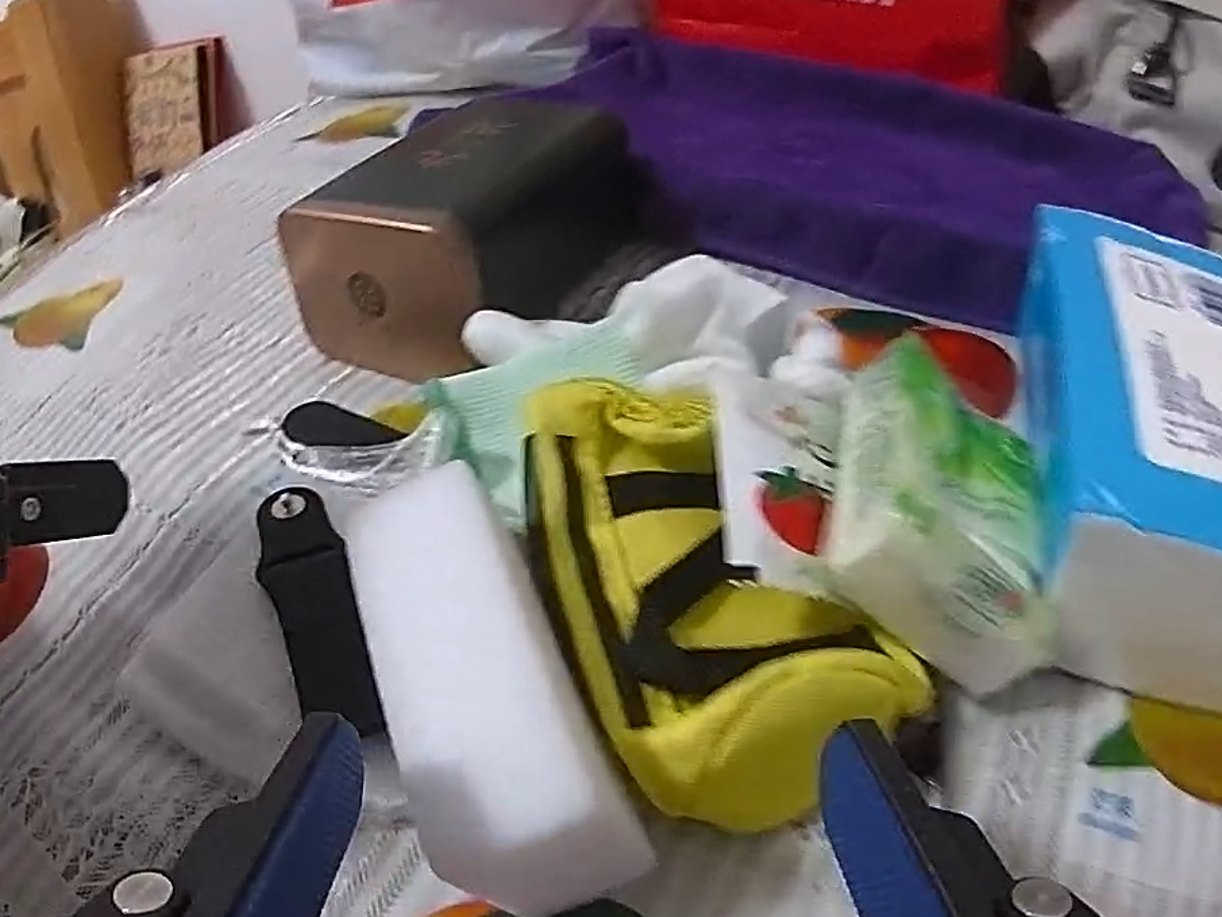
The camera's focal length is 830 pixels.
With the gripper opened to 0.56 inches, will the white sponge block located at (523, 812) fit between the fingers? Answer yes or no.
No

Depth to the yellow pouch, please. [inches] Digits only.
6

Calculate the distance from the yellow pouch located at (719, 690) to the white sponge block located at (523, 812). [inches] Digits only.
2

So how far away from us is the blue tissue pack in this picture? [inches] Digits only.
6

